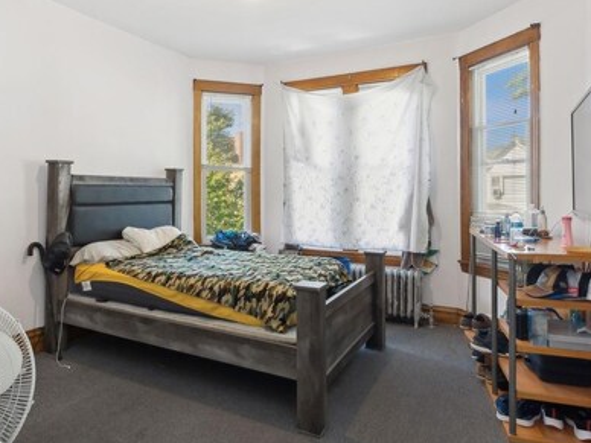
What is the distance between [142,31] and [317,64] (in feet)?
6.31

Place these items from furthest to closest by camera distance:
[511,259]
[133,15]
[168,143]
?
1. [168,143]
2. [133,15]
3. [511,259]

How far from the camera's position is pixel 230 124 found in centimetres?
482

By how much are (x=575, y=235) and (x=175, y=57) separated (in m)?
3.75

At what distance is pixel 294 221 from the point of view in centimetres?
477

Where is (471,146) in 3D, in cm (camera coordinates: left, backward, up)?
(-154, -410, 69)

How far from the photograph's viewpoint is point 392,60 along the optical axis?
4.37 m

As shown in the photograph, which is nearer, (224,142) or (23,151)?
(23,151)

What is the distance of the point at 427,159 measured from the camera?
4.23 meters

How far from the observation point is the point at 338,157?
14.9 feet

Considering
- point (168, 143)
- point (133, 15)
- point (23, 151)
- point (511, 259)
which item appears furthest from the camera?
point (168, 143)

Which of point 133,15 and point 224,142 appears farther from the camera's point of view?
point 224,142

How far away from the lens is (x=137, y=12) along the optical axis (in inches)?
129

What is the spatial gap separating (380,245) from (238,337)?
2.36 metres

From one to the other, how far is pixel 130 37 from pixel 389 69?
8.43 ft

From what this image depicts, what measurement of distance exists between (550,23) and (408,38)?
1.22m

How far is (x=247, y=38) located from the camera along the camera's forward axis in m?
3.99

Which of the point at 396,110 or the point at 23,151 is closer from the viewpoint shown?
the point at 23,151

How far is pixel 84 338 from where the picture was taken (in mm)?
3318

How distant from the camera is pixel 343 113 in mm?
4504

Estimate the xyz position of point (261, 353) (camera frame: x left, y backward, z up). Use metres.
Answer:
(0.21, -2.39, -0.73)

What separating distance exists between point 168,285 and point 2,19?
2.23m

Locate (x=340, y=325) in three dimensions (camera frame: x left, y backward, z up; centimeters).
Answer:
(-25, -270, -62)
